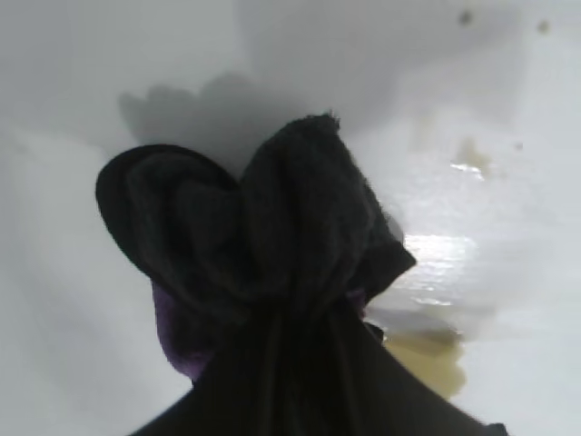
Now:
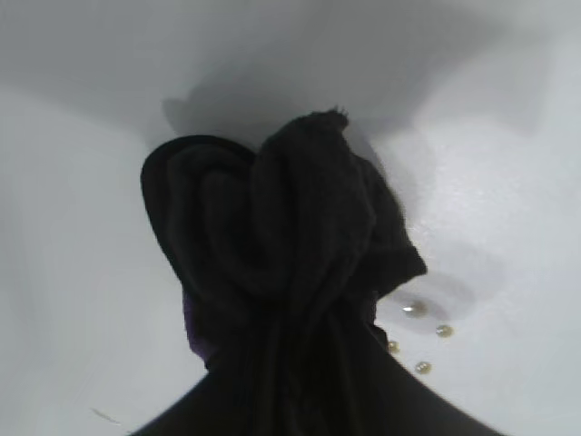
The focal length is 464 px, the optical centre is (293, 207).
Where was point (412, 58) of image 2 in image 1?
out of view
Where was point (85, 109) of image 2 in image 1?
out of view
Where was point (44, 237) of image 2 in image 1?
out of view
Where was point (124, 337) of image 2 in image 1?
out of view
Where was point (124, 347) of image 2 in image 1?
out of view
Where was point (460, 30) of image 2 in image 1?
out of view
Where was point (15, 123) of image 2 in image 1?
out of view
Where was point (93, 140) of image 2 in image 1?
out of view
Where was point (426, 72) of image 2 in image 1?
out of view
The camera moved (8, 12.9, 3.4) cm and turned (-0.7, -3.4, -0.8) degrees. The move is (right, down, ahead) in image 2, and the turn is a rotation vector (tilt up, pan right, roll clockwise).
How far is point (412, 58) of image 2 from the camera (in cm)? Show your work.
Same point in image 1: out of view, so can't triangulate
Depth by eye: about 13.6 cm
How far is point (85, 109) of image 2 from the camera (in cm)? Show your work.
Same point in image 1: out of view, so can't triangulate
Depth by eye: about 15.7 cm
